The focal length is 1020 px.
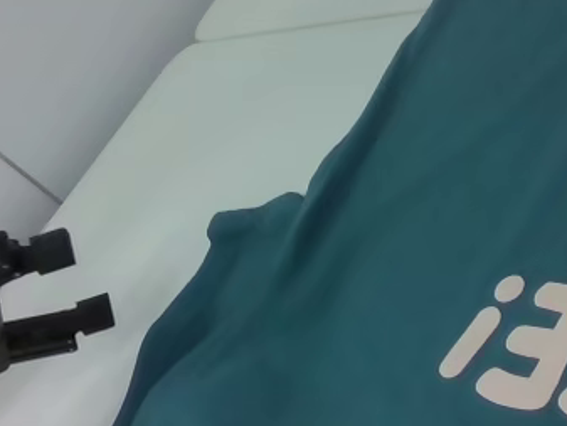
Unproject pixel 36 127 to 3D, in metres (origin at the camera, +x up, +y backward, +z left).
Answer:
(0.073, -0.873, 0.210)

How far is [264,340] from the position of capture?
514 millimetres

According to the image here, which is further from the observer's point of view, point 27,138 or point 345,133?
point 27,138

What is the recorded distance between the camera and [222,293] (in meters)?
0.574

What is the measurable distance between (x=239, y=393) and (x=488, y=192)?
0.154 meters

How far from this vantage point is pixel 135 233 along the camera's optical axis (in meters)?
0.724

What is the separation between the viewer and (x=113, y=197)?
794 millimetres

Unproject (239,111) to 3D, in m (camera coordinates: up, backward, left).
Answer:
(0.073, -0.730, 0.031)

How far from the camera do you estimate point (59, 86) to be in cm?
87.8

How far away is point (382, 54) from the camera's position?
630 millimetres

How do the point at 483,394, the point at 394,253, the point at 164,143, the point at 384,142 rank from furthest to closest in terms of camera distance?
the point at 164,143, the point at 384,142, the point at 394,253, the point at 483,394

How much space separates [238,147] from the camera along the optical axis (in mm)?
693

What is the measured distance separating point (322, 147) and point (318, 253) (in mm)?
100

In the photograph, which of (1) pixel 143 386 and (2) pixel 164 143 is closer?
(1) pixel 143 386

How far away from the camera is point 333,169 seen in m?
0.562

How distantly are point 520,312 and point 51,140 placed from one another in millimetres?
571

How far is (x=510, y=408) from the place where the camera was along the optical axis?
1.234 ft

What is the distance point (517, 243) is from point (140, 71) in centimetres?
55.6

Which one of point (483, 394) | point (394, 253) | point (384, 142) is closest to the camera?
point (483, 394)

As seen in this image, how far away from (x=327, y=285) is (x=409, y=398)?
102mm

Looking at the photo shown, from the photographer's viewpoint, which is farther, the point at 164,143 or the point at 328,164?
the point at 164,143

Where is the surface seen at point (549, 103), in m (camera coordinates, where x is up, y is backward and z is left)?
(0.051, -0.472, -0.124)

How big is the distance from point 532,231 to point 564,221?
0.051ft
